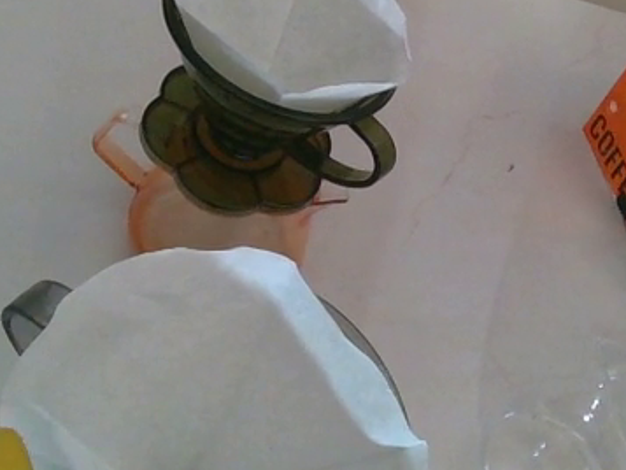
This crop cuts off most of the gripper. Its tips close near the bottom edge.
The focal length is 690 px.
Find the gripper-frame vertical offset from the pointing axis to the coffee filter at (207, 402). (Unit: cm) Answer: It's 6.9 cm down.
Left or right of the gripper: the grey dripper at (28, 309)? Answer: Left, no doubt.
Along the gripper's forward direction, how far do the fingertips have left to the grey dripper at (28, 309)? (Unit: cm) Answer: That'd be 8.1 cm.
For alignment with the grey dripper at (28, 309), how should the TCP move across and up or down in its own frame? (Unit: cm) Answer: Move the gripper 9.1 cm left and 3.0 cm down.
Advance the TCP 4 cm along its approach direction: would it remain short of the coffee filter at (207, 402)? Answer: Yes
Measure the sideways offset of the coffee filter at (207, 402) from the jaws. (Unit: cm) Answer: Something like 4.9 cm left.
